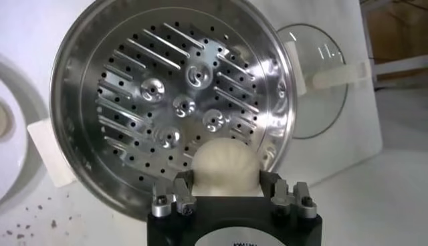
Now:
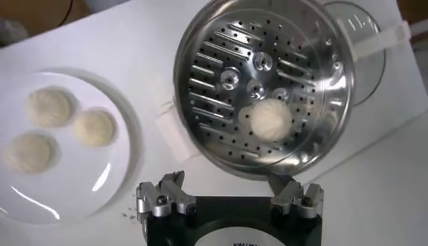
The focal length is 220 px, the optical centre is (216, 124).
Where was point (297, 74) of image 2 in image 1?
[238, 96]
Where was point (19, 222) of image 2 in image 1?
out of view
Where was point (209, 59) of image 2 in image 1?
[130, 60]
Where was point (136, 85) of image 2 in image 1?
hidden
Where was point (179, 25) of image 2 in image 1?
hidden
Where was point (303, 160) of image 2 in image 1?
hidden
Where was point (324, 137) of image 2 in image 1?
hidden
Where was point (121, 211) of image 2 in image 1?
[4, 228]
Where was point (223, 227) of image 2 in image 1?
on the gripper
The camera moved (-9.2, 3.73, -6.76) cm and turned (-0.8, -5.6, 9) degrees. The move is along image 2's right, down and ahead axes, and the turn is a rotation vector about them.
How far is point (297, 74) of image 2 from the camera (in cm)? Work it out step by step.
Same point in image 1: (238, 96)
Lens distortion: small
Corrected for the turn = (238, 96) rotated by (0.8, 5.6, -9) degrees = (255, 88)
Shift in x = 255 − 297 = -42 px
Pixels from centre = 255 − 216 = 39 px
Depth = (focal length × move right − pixels from centre × move ahead) ÷ shift = (220 × (-9.2) − 39 × (-6.76)) ÷ (-42) = (-2024 − (-263.64)) ÷ (-42) = -1760.36 ÷ (-42) = 41.9 cm
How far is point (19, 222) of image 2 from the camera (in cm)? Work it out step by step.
Same point in image 1: out of view, so can't triangulate
Depth by eye ≈ 46.3 cm
